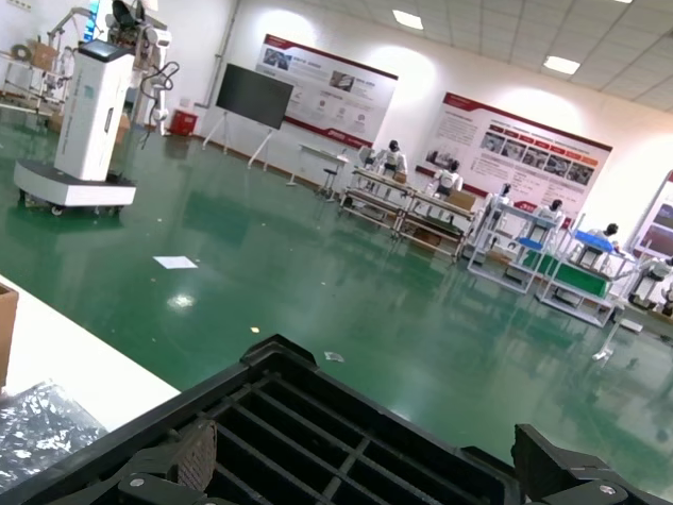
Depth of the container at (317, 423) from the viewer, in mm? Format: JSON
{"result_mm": 490}

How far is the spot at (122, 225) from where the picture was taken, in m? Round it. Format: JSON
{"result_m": 3.11}

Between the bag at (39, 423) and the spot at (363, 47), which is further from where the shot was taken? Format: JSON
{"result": "spot at (363, 47)"}

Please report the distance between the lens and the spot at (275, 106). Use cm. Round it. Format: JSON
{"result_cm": 684}

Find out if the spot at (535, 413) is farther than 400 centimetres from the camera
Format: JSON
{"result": false}

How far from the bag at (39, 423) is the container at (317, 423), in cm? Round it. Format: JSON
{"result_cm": 32}

